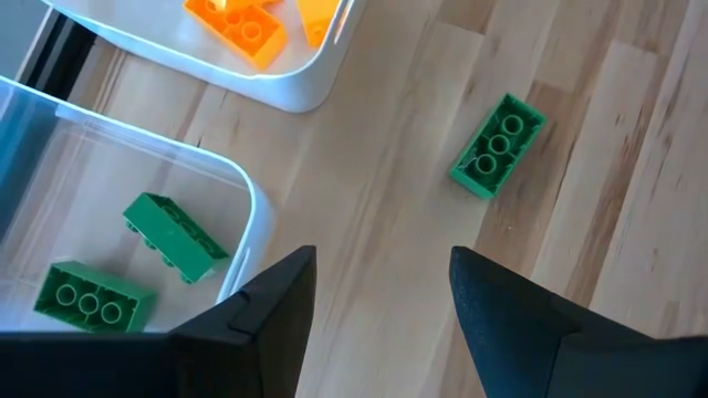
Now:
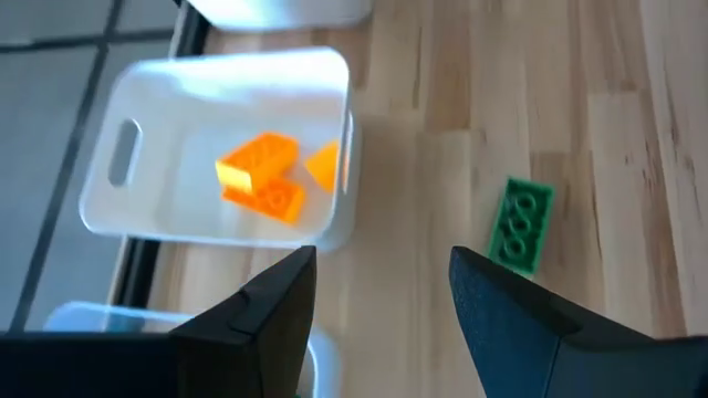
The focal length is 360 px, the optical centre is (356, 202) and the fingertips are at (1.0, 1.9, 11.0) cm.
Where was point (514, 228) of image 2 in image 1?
[492, 146]
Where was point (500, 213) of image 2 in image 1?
[485, 126]
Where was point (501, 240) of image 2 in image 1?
[475, 154]
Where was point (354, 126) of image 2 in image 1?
out of view
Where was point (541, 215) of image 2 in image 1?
[522, 141]
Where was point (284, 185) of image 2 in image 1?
[264, 17]
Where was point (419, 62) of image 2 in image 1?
out of view
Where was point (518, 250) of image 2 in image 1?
[488, 169]
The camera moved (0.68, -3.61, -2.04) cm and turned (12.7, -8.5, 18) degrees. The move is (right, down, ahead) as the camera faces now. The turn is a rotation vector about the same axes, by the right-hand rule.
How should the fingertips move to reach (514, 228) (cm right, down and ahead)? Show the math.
Same point in image 1: (492, 146)
Lens distortion: small
Without the rotation = (492, 146) rotated by (-12.7, 8.5, -18) degrees = (539, 175)
Parallax in y = 175 - 228 = -53 px
Pixels from centre = 175 - 202 = -27 px
Depth = (focal length * move down - pixels from centre * move ahead) / parallax = (360 * (-3.61) - (-27) * (-2.04)) / (-53) = (-1299.6 - 55.08) / (-53) = -1354.68 / (-53) = 25.6 cm
Right of the camera = (x - centre x) * depth / focal length = (514 - 356) * 25.6 / 360 = 11.2 cm
Down from the camera = (y - centre y) * depth / focal length = (228 - 202) * 25.6 / 360 = 1.8 cm
From the fingertips = (right, down, depth) - fingertips = (11.2, 1.8, 25.6) - (1.0, 1.9, 11.0) = (10.2, -0.1, 14.6) cm
Between the fingers? no
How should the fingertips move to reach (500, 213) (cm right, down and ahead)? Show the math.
Same point in image 1: (485, 126)
Lens distortion: small
Without the rotation = (485, 126) rotated by (-12.7, 8.5, -18) degrees = (524, 158)
Parallax in y = 158 - 213 = -55 px
Pixels from centre = 158 - 202 = -44 px
Depth = (focal length * move down - pixels from centre * move ahead) / parallax = (360 * (-3.61) - (-44) * (-2.04)) / (-55) = (-1299.6 - 89.76) / (-55) = -1389.36 / (-55) = 25.3 cm
Right of the camera = (x - centre x) * depth / focal length = (500 - 356) * 25.3 / 360 = 10.1 cm
Down from the camera = (y - centre y) * depth / focal length = (213 - 202) * 25.3 / 360 = 0.8 cm
From the fingertips = (right, down, depth) - fingertips = (10.1, 0.8, 25.3) - (1.0, 1.9, 11.0) = (9.1, -1.1, 14.3) cm
Between the fingers? no
